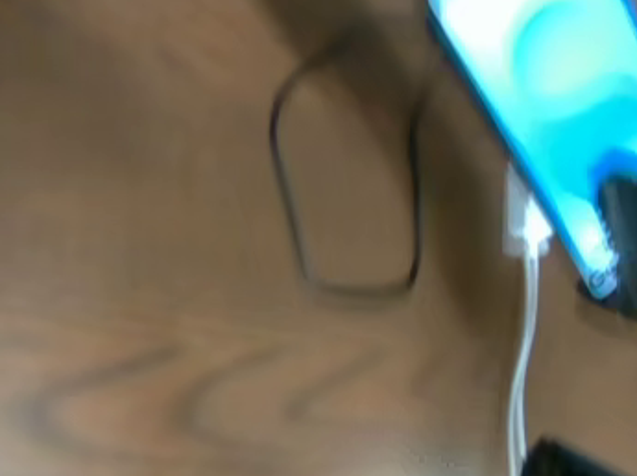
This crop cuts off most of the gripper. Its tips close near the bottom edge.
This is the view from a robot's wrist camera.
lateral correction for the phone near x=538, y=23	Right.
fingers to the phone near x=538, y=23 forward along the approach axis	207 mm.
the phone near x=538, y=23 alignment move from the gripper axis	Right 131 mm, up 50 mm.
